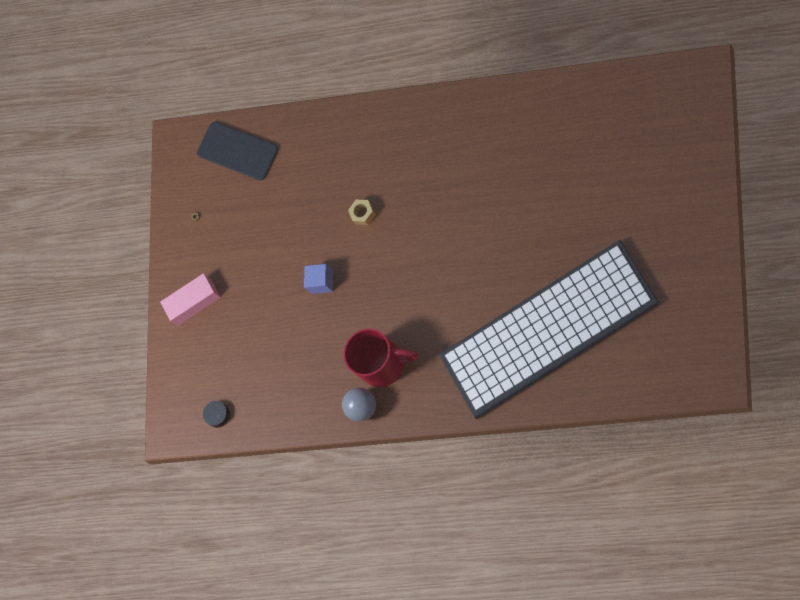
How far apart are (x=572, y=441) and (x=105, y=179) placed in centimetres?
125.6

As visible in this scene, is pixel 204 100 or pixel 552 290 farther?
pixel 204 100

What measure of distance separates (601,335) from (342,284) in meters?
0.477

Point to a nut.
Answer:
(366, 217)

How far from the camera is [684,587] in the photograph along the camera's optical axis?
4996 millimetres

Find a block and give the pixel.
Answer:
(318, 278)

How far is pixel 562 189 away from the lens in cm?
429.7

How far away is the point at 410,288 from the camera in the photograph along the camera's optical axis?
14.224ft

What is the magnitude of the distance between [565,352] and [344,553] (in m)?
1.196

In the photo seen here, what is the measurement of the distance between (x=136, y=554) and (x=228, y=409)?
3.624 feet

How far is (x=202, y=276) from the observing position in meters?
4.432

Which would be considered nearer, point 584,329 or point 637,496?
point 584,329

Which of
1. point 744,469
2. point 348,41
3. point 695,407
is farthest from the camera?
point 348,41

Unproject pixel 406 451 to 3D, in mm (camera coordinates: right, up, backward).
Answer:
(13, -312, -5261)

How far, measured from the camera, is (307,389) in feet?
14.251

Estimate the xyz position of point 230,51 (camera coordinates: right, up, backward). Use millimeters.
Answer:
(-375, 550, -5661)

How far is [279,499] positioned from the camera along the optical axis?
17.460 ft

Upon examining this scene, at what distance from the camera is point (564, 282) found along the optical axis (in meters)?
4.231

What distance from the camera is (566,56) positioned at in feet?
17.705
